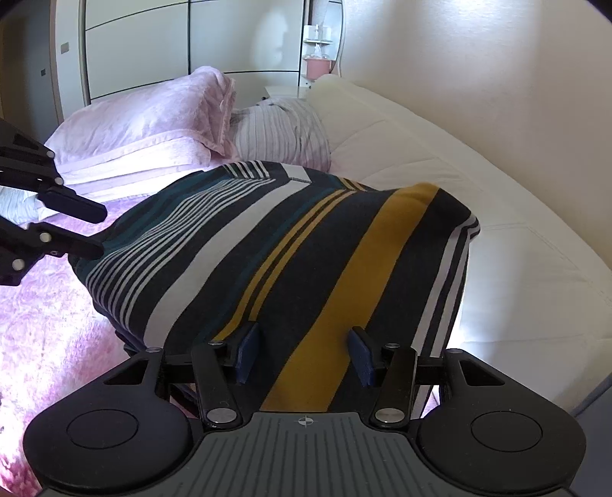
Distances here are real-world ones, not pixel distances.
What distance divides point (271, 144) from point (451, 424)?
2.878 feet

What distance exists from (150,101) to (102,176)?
27.4 cm

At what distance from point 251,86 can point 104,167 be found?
1411 mm

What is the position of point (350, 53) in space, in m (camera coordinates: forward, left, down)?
(1.055, -0.196, -0.983)

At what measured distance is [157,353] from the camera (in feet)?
0.27

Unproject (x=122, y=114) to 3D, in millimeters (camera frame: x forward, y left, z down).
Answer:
(658, 582, -468)

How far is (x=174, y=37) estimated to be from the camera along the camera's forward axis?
1.31 m

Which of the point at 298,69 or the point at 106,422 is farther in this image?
the point at 298,69

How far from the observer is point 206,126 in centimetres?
69.0

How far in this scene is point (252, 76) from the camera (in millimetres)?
1612

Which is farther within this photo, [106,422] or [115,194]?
[115,194]

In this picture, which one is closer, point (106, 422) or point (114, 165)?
point (106, 422)

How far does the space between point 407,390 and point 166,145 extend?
2.478 feet

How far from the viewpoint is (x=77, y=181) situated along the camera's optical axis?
614 millimetres

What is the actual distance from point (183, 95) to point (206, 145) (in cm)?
20.3

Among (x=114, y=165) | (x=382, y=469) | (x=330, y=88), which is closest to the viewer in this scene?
(x=382, y=469)

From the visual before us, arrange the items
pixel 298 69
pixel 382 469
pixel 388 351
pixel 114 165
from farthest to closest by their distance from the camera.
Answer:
pixel 298 69, pixel 114 165, pixel 388 351, pixel 382 469

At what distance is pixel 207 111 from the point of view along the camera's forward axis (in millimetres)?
706

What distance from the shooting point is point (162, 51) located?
136.0cm

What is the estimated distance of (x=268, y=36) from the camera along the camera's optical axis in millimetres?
1450

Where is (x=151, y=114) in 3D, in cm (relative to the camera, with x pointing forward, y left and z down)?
(64.3, 44.8, -42.8)

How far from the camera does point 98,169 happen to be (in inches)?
24.12
